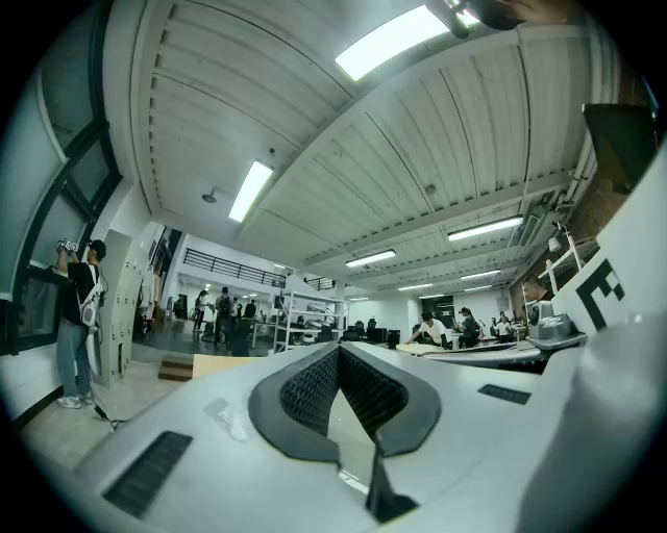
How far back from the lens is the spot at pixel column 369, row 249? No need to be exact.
348 cm

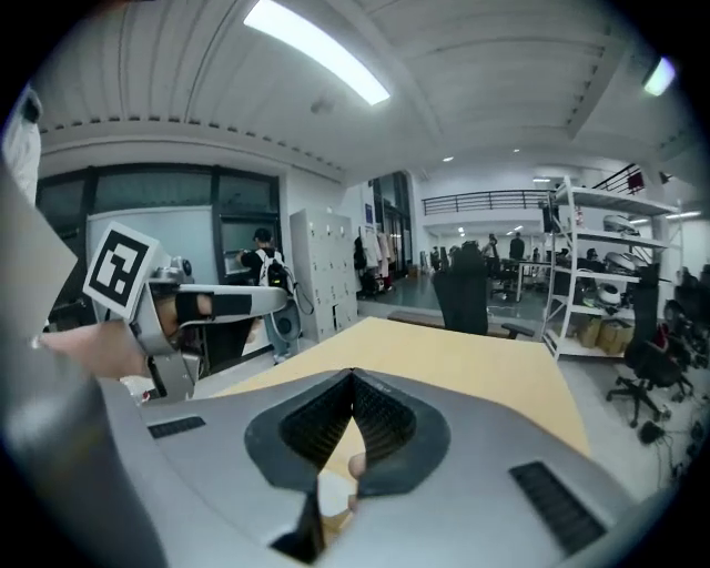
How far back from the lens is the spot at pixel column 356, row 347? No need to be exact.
76 cm

